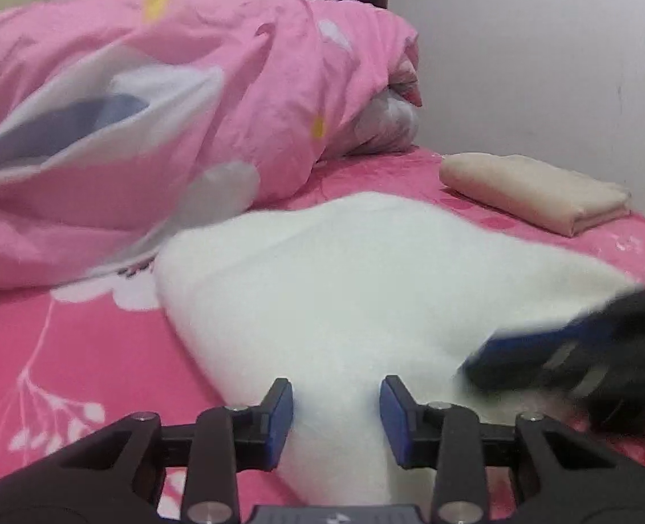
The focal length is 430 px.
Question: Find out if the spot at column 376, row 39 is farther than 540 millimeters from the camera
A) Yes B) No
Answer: A

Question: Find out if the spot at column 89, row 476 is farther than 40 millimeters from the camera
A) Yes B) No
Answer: A

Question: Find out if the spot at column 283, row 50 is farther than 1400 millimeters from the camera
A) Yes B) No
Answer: B

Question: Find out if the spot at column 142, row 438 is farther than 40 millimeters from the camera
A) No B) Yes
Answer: B

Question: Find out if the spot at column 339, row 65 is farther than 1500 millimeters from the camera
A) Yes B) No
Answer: B

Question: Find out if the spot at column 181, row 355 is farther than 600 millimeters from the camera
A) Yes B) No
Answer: B

